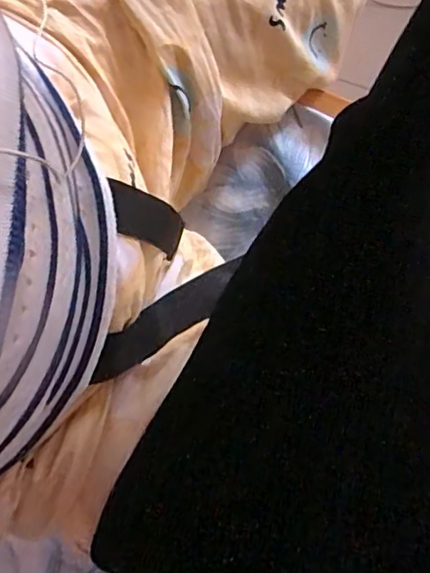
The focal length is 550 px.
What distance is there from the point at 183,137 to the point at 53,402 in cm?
21.8

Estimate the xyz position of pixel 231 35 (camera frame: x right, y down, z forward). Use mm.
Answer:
(14, -214, 440)

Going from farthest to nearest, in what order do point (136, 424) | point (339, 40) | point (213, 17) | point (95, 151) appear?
point (339, 40) → point (213, 17) → point (136, 424) → point (95, 151)

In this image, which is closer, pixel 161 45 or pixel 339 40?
pixel 161 45

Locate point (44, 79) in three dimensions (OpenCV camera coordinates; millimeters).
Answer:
(-104, -130, 337)

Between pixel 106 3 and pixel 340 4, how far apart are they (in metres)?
0.227

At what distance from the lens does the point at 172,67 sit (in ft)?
1.361

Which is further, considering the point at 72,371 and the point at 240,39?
the point at 240,39

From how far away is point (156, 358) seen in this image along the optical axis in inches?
15.48

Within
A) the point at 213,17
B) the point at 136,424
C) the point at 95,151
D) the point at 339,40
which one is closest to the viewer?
the point at 95,151

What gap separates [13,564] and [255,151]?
1.416ft

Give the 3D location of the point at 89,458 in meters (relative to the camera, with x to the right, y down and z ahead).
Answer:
(-0.077, 0.104, 0.392)

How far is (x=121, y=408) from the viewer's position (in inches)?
15.42

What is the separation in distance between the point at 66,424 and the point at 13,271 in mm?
162

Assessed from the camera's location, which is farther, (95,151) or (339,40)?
(339,40)

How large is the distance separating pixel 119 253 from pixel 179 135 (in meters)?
0.138

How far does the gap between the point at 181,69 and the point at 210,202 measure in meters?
0.153

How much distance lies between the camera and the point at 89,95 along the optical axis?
1.192 ft

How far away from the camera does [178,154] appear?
45.2cm

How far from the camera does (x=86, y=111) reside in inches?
13.96

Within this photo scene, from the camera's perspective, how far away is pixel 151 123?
417mm

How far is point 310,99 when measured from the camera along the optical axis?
52.9cm

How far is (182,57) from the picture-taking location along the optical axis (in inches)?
16.31
